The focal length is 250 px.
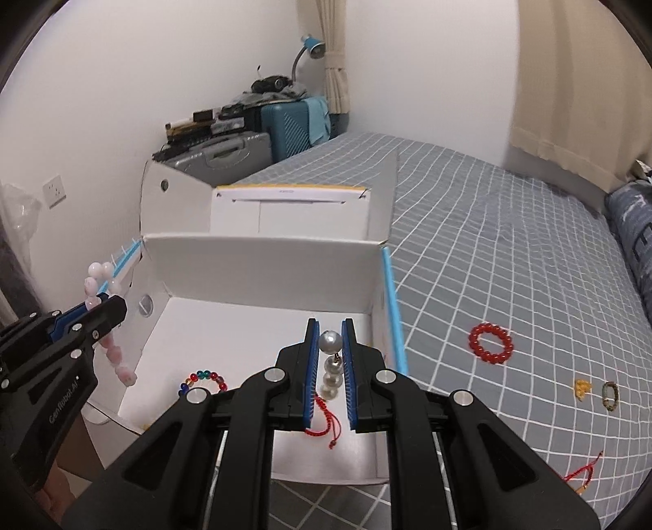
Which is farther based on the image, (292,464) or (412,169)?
(412,169)

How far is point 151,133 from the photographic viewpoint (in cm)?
68.2

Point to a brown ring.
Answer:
[609, 396]

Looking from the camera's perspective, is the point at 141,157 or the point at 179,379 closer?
the point at 179,379

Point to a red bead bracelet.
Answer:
[491, 343]

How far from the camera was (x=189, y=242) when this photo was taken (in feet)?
0.936

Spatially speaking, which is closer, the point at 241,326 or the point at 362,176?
the point at 241,326

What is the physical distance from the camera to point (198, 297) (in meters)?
0.350

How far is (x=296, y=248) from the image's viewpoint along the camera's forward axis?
28.4 cm

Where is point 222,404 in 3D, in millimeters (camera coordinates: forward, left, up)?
(66, 35, -44)

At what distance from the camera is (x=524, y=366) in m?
0.262

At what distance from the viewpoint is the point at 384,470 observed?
17.3 centimetres

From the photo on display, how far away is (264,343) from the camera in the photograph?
307 millimetres

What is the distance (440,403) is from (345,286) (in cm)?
25.1

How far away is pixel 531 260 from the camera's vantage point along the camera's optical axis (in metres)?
0.479

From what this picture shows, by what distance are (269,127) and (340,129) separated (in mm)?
498

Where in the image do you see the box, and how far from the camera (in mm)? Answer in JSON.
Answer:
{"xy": [261, 269], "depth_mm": 306}

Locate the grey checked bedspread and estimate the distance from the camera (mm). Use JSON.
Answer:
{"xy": [509, 261], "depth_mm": 474}

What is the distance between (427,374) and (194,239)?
1.099 ft

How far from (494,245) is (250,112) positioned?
3.388 ft

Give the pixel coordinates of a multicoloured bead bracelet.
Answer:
[203,379]

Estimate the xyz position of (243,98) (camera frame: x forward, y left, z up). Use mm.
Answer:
(869, 391, 731)

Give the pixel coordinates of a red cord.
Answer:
(583, 473)
